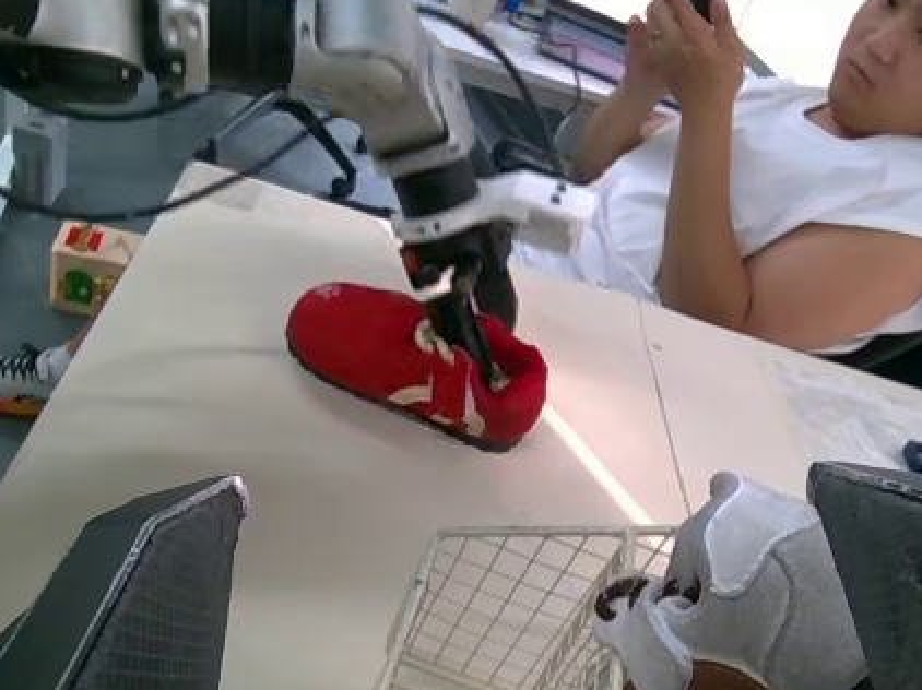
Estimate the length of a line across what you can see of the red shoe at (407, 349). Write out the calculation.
Real size ~ 15.8 cm
Edges: (298, 302), (541, 407)
Size in pixels = sqrt((541 - 298)**2 + (407 - 302)**2) = 265 px
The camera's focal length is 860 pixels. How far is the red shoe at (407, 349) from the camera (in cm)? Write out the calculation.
Distance from the camera = focal length * real size / size in pixels = 860 * 15.8 / 265 = 51.3 cm
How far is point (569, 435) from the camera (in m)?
0.564
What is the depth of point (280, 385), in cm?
51.3
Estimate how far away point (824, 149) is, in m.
0.859
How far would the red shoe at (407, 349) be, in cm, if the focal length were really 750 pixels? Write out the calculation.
Distance from the camera = focal length * real size / size in pixels = 750 * 15.8 / 265 = 44.7 cm
